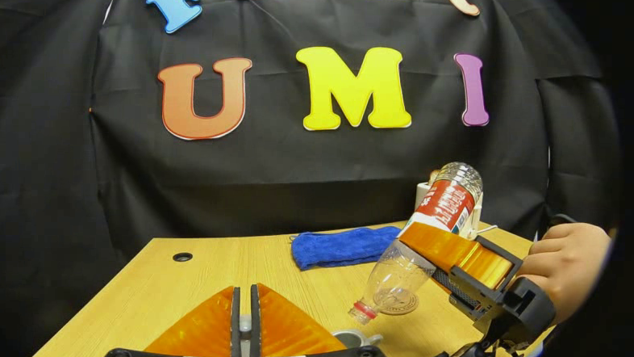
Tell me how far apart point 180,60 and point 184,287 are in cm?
78.3

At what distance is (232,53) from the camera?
2.355 feet

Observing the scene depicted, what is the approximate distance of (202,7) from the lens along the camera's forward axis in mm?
686

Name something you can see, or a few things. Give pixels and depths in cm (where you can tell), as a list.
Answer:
- tilted bottle (396, 280)
- blue cloth (344, 245): 61.4 cm

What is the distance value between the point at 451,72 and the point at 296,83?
565 mm

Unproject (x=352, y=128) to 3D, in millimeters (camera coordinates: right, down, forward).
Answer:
(111, -164, 749)

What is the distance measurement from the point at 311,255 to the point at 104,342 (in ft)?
1.525

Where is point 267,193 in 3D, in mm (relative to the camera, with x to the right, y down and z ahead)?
(-141, 49, 726)

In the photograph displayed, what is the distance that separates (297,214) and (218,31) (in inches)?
29.05

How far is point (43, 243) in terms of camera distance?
0.398 m

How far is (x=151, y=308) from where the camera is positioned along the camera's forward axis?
1.066 ft

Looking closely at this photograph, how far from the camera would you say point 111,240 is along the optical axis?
0.660 m

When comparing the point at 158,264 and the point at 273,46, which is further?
the point at 273,46

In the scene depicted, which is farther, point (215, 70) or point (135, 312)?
point (215, 70)

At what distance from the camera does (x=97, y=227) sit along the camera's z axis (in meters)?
0.603

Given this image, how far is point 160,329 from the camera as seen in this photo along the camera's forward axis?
10.89 inches

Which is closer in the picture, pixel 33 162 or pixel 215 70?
pixel 33 162

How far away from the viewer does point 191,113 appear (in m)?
0.693
